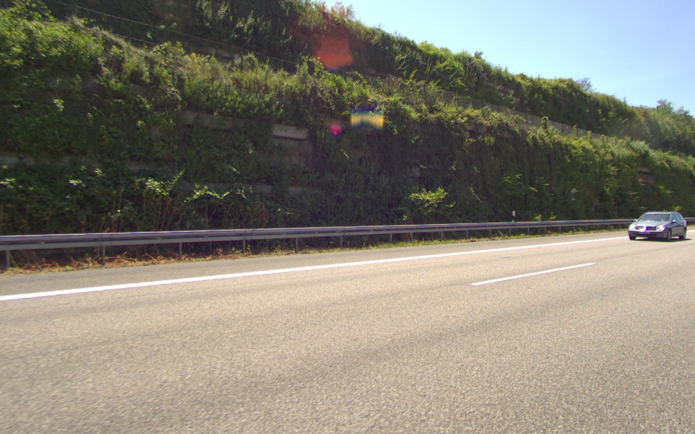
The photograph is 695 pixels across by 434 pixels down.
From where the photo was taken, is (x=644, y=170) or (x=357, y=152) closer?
(x=357, y=152)

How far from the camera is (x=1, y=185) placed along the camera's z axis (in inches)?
484

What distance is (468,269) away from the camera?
1105 cm

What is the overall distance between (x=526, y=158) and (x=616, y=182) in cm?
1431

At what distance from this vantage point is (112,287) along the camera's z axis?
817 centimetres

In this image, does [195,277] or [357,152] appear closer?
[195,277]

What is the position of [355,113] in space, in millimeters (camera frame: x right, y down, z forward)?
(359, -4651, 21603)

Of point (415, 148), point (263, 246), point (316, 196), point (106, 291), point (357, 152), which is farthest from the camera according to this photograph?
point (415, 148)

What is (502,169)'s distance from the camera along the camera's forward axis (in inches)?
1177

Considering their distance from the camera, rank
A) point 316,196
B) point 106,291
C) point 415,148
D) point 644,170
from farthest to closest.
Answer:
point 644,170, point 415,148, point 316,196, point 106,291

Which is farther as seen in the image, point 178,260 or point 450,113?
point 450,113

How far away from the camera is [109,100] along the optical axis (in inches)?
562

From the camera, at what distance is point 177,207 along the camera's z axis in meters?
14.8

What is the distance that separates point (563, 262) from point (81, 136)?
14.4m

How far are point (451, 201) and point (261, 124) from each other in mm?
11670

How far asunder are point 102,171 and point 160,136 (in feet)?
8.45

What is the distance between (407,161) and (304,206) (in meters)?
7.55

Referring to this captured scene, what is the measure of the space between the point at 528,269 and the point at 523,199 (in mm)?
21459

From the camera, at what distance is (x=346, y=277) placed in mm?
9680

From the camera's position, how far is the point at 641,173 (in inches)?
1891

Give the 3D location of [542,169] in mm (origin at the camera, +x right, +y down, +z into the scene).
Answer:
(13995, -3321, 33557)

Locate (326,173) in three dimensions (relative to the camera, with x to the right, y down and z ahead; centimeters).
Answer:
(-91, -180, 2005)

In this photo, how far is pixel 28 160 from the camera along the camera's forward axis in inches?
514
